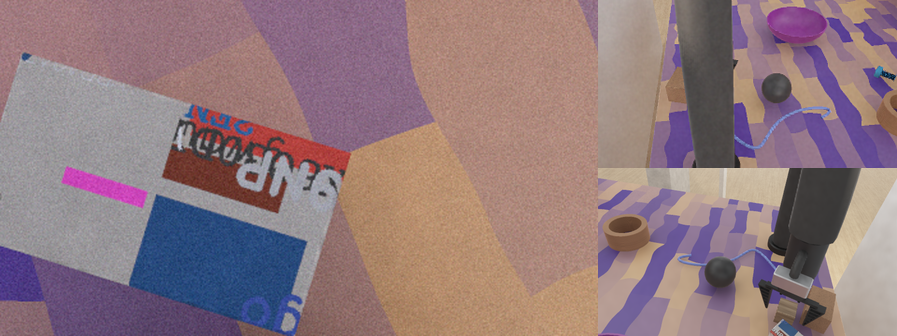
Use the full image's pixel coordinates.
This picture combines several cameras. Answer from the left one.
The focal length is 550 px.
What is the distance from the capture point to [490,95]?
153 mm

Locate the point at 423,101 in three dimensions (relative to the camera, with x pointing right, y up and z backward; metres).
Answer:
(0.035, 0.018, -0.154)

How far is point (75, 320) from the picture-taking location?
6.09 inches

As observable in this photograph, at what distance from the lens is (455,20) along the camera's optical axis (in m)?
0.155

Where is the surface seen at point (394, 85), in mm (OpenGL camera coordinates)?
(27, 23, -154)

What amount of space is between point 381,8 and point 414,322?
88 mm

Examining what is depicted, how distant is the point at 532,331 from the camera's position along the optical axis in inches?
5.87

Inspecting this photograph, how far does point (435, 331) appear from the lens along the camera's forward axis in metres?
0.150

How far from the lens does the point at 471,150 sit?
0.153 meters

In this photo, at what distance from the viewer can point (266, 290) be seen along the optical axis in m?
0.109

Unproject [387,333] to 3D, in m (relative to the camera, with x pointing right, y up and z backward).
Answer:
(0.025, -0.046, -0.151)

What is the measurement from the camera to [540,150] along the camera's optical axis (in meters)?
0.152

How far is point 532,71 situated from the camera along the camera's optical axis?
0.153 m
